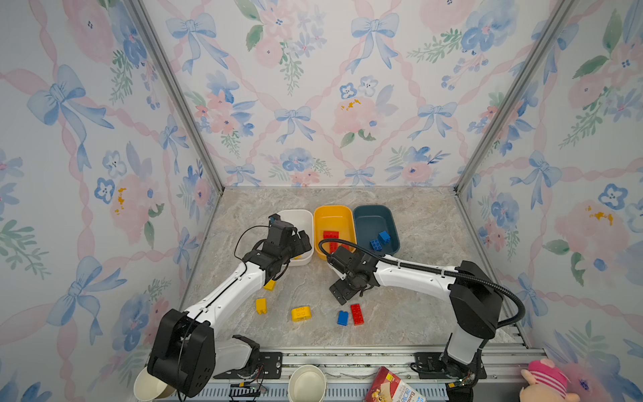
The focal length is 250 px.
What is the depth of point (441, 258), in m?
0.992
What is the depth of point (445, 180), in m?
1.242
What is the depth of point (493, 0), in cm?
71.6
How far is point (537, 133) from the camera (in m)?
0.821
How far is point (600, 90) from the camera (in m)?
0.622
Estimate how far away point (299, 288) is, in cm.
91.5
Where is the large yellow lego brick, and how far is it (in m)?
(301, 314), 0.821 m
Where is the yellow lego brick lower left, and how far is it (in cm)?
(261, 304), 85.6 cm
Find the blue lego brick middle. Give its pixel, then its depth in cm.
(384, 237), 101.9 cm
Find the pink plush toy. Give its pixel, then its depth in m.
(549, 383), 0.674 m
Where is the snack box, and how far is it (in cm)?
(384, 386), 69.2 cm
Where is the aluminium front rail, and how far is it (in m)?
(345, 369), 0.757 m
